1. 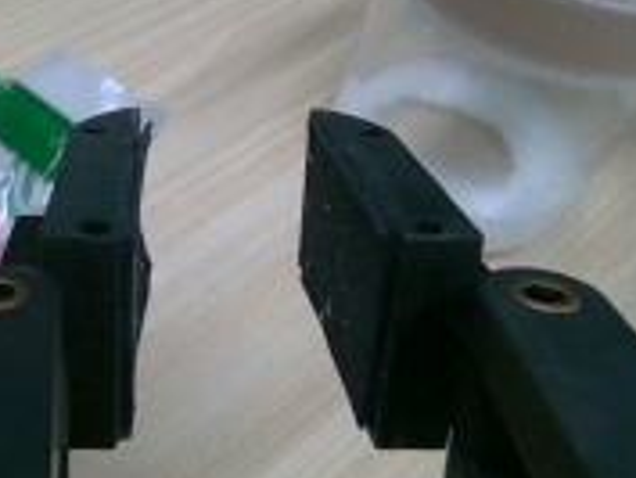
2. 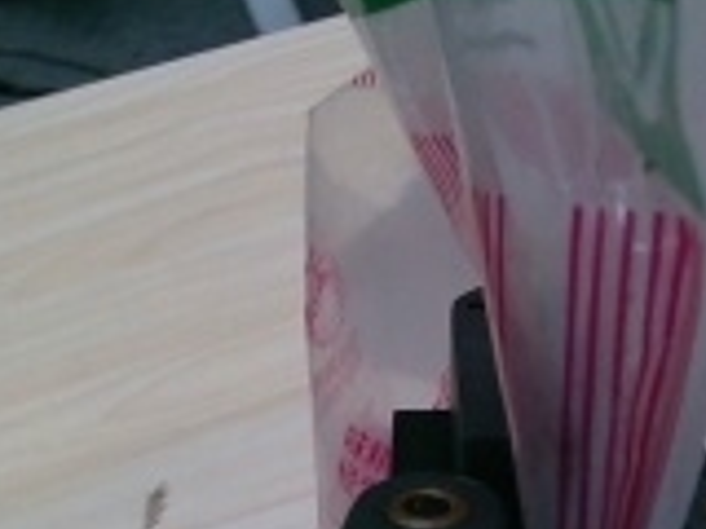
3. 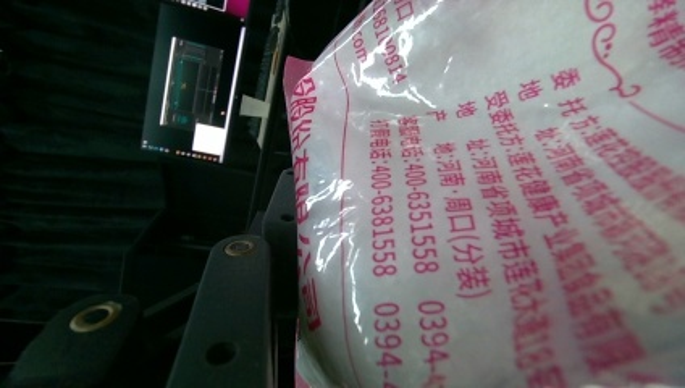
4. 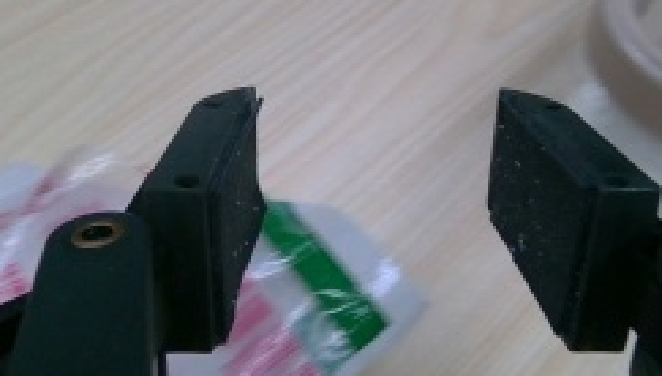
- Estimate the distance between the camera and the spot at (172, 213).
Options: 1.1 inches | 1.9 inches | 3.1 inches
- 3.1 inches
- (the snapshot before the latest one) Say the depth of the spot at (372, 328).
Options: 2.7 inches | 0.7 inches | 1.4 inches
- 2.7 inches
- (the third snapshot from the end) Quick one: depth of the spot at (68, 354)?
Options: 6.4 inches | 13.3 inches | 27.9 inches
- 13.3 inches
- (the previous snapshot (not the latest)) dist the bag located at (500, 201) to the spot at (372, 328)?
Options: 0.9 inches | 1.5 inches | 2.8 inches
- 1.5 inches
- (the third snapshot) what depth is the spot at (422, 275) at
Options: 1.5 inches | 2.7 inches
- 2.7 inches
